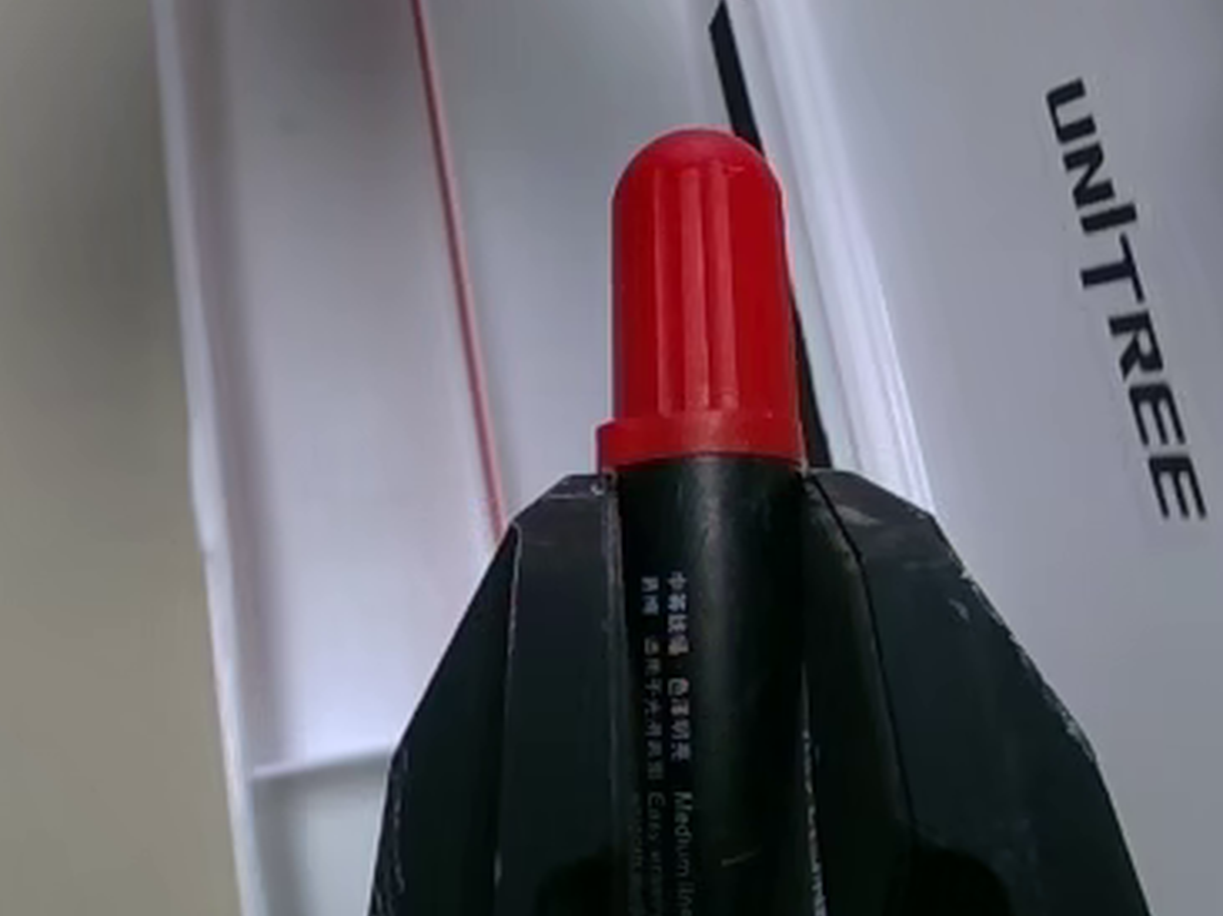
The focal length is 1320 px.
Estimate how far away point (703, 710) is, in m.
0.110
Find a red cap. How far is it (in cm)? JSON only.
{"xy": [703, 295], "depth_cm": 12.4}
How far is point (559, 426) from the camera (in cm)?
18.6
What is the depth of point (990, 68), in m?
0.166
